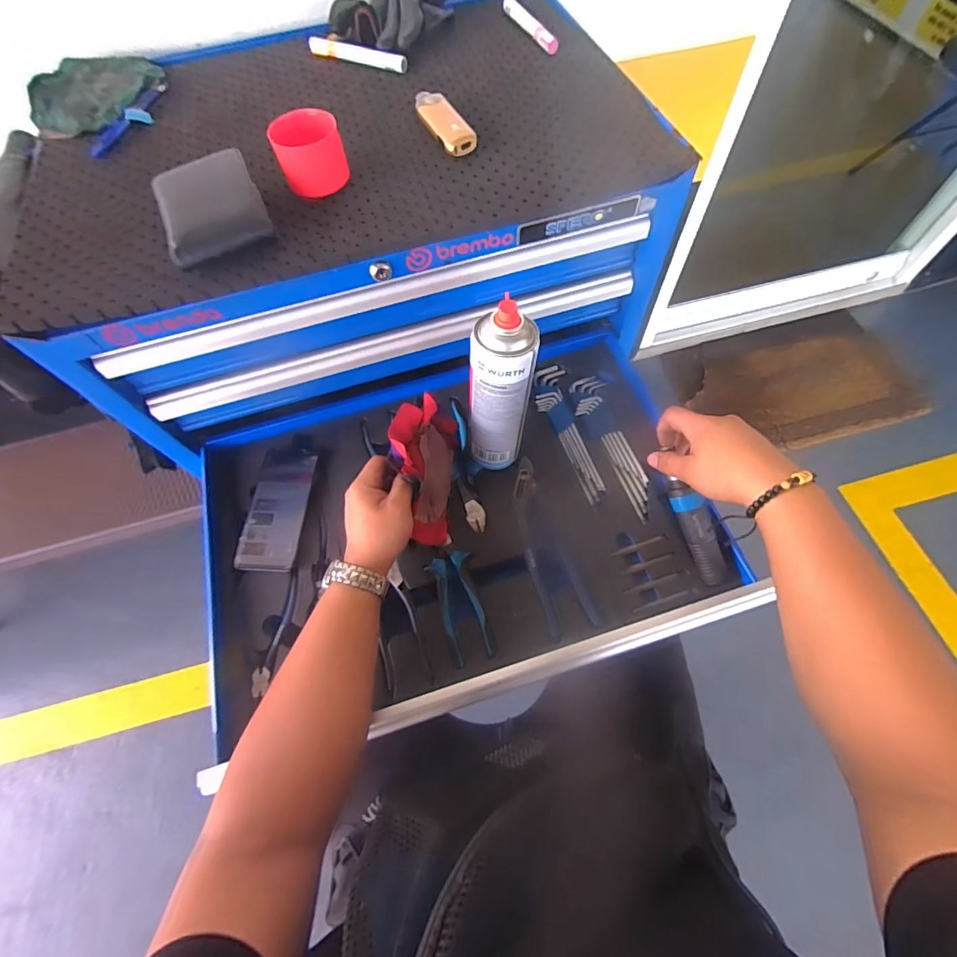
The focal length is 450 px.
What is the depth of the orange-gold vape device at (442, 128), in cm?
49.2
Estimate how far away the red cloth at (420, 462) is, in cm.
51.2
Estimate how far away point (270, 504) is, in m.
0.566
